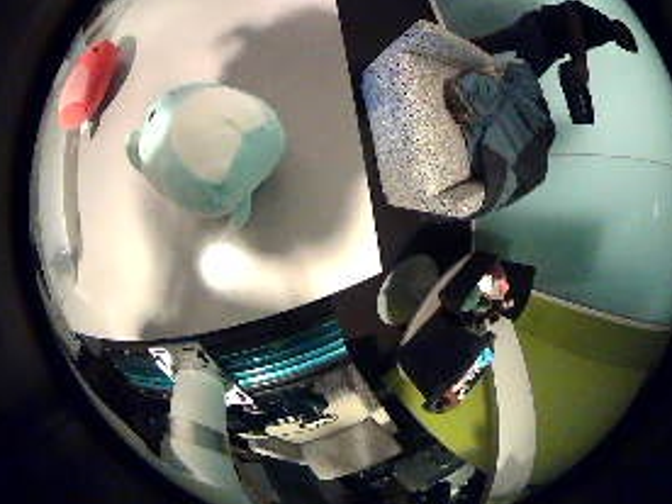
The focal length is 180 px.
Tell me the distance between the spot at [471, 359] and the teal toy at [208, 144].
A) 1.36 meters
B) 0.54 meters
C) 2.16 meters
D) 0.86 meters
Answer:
D)
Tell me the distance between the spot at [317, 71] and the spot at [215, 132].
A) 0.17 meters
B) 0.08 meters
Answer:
A)
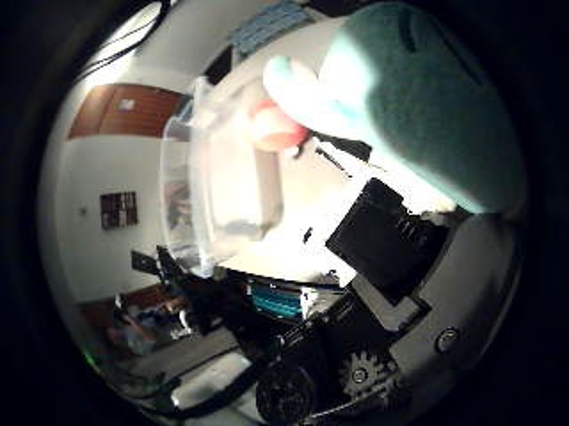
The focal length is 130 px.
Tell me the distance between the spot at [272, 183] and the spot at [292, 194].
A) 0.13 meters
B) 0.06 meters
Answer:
B)
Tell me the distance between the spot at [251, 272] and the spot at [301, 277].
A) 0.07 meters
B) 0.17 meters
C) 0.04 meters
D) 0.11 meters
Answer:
B)
